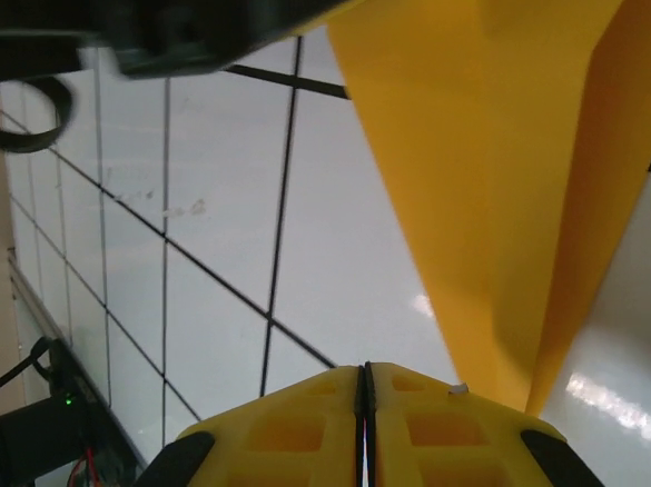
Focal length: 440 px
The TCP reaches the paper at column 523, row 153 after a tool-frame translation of 3.9 centimeters right, 4.0 centimeters up and 3.6 centimeters forward.
